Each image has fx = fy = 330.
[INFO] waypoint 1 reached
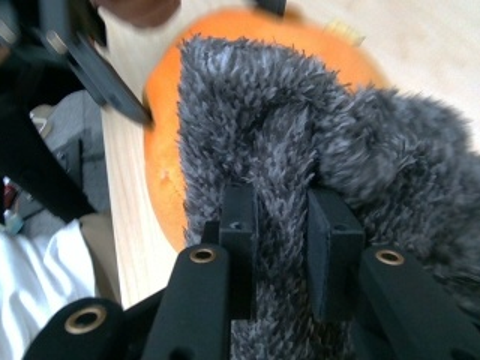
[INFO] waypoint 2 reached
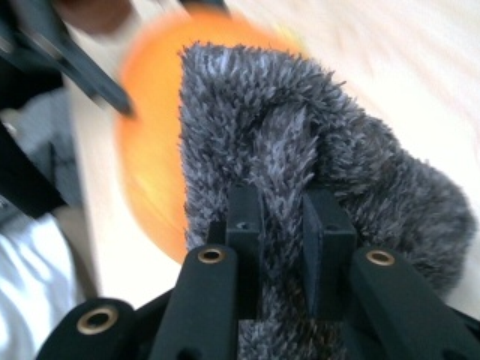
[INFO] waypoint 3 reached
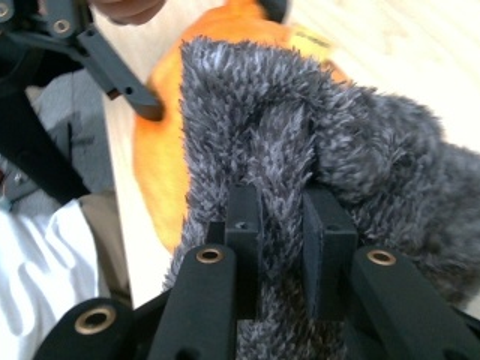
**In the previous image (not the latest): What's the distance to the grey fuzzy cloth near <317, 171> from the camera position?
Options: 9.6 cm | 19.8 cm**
9.6 cm

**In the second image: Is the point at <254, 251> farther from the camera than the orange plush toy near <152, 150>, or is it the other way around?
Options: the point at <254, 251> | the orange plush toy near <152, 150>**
the orange plush toy near <152, 150>

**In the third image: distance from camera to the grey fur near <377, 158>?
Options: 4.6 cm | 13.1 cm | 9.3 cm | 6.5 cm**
9.3 cm

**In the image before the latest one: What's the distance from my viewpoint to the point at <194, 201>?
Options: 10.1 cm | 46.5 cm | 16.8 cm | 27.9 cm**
10.1 cm

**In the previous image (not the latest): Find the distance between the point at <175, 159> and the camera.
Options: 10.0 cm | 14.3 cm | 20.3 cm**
14.3 cm

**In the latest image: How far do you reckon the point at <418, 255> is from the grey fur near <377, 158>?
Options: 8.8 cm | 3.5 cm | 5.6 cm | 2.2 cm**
3.5 cm

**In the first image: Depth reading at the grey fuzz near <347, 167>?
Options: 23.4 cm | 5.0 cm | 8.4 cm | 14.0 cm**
8.4 cm

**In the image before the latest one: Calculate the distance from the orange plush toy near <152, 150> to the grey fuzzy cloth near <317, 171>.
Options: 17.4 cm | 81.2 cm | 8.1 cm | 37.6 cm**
8.1 cm

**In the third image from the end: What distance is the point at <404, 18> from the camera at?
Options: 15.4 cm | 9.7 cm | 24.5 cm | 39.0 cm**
24.5 cm

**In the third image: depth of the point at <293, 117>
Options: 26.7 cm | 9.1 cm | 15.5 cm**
9.1 cm

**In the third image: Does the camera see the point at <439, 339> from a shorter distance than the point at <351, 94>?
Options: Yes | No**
Yes

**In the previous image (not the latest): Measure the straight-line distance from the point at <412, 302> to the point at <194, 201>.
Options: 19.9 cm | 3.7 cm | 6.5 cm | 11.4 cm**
6.5 cm

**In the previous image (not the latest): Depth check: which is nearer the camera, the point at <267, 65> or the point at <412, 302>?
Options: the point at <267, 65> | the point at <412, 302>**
the point at <412, 302>

